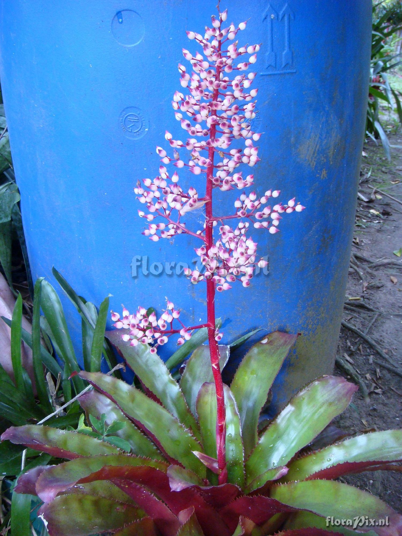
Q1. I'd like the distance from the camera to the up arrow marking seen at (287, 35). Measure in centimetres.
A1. Around 99.9 centimetres.

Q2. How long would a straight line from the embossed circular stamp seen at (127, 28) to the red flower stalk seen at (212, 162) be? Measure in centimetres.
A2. Around 28.4 centimetres.

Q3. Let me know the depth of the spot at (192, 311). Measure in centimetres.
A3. Around 115.7 centimetres.

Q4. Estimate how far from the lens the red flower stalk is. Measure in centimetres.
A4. Around 86.1 centimetres.

